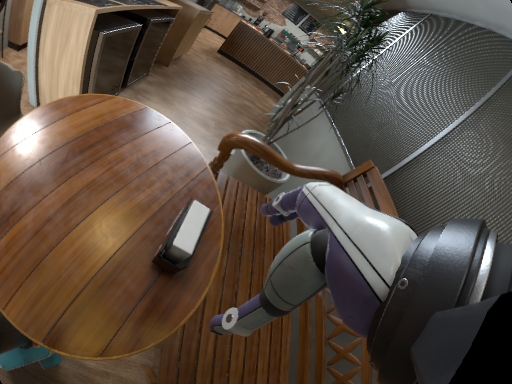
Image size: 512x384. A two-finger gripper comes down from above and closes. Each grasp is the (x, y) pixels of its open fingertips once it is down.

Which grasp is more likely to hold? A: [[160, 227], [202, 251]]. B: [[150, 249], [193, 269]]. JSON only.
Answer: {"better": "A", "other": "off_balance"}

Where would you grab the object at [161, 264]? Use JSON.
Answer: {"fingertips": [[167, 222], [201, 244]]}

